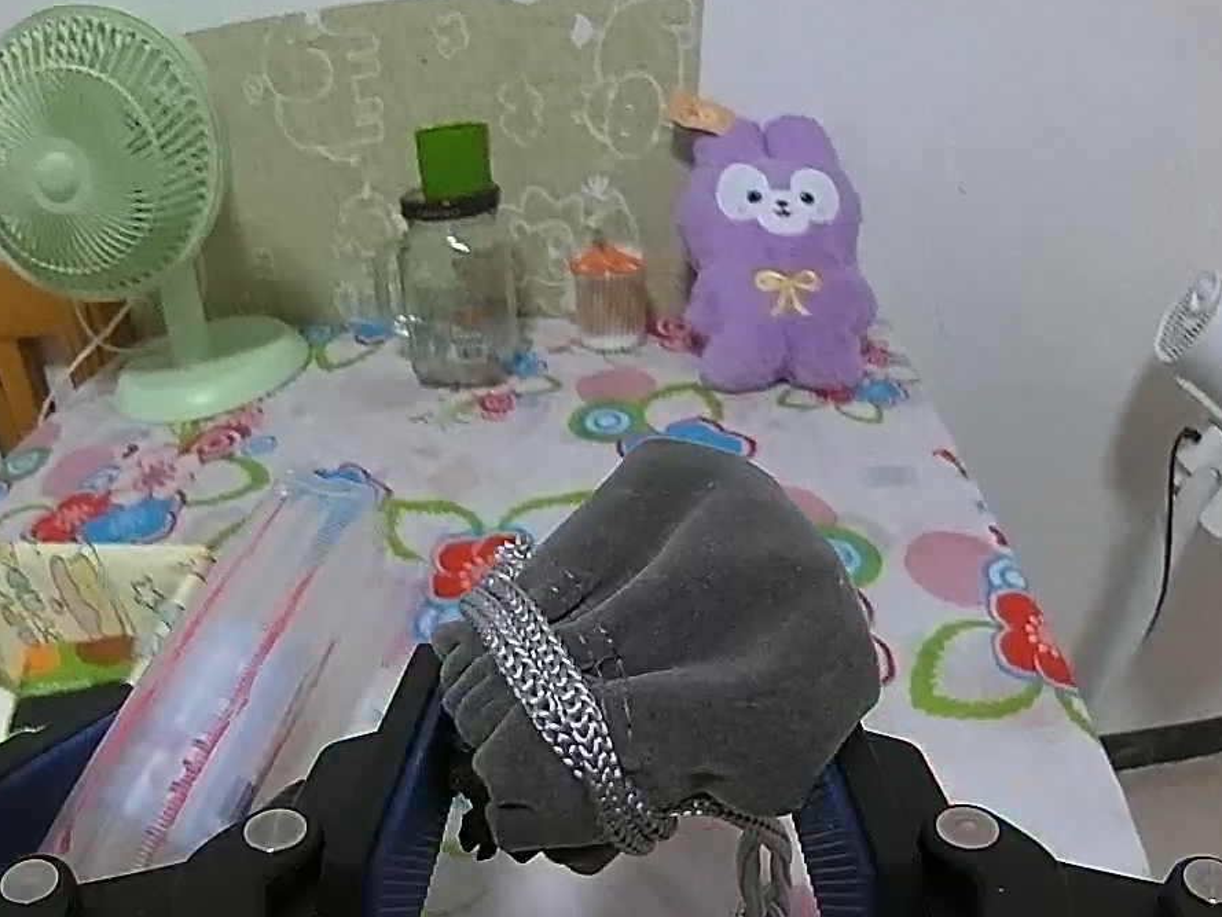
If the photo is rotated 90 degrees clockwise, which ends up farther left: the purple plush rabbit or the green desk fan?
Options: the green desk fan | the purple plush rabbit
the purple plush rabbit
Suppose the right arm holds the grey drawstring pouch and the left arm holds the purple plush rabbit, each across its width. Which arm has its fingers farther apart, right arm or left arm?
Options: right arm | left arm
left arm
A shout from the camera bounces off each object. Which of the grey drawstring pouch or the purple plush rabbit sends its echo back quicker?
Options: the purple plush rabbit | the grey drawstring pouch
the grey drawstring pouch
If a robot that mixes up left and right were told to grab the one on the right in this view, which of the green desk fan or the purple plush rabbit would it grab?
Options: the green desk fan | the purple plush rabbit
the green desk fan
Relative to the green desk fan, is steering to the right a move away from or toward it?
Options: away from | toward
away from
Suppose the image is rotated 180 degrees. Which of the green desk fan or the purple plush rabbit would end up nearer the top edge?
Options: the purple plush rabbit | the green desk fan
the purple plush rabbit
